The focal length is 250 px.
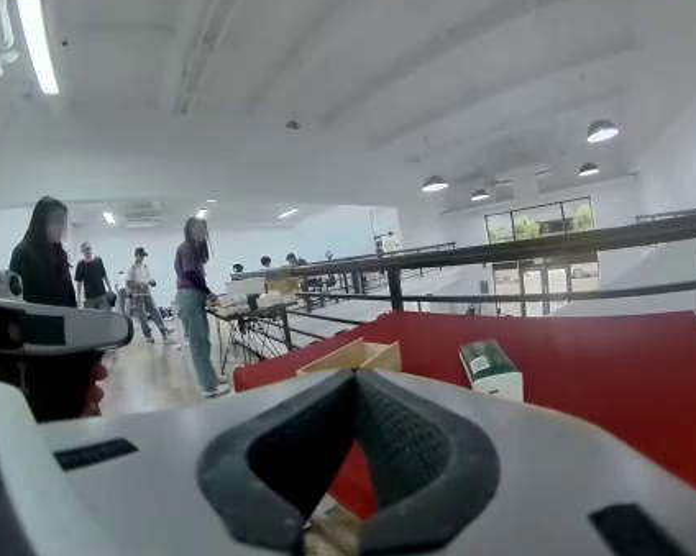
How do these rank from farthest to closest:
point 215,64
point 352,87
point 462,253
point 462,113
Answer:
1. point 462,113
2. point 352,87
3. point 215,64
4. point 462,253

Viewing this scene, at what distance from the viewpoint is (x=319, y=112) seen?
389.2 cm

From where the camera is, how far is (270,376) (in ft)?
2.31

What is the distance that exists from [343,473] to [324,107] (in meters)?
4.79

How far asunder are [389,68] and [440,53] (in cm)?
79.7

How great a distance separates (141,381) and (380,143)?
595.1 cm

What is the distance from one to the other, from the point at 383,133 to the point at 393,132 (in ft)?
0.73

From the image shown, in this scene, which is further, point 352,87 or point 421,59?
point 352,87

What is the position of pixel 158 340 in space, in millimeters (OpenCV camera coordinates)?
(-3489, 1238, 3946)

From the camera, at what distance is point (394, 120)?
14.112ft

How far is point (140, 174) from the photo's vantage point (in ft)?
9.64

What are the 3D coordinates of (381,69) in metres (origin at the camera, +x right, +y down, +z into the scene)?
(0.502, -3.126, 2.932)

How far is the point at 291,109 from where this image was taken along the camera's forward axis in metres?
3.66

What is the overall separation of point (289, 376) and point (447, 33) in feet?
13.38

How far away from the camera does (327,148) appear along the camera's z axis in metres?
4.67

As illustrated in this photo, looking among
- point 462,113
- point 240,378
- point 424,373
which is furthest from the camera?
point 462,113

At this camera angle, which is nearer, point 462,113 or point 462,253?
point 462,253

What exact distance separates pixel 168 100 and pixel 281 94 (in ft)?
5.67

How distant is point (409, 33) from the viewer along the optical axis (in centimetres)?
223.2

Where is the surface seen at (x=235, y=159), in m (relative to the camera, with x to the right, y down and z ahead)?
(-1.971, -2.005, 3.760)

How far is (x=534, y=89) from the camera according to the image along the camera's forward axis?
9.528ft

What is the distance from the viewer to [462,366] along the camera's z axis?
1.908ft

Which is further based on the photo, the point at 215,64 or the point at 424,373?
the point at 215,64
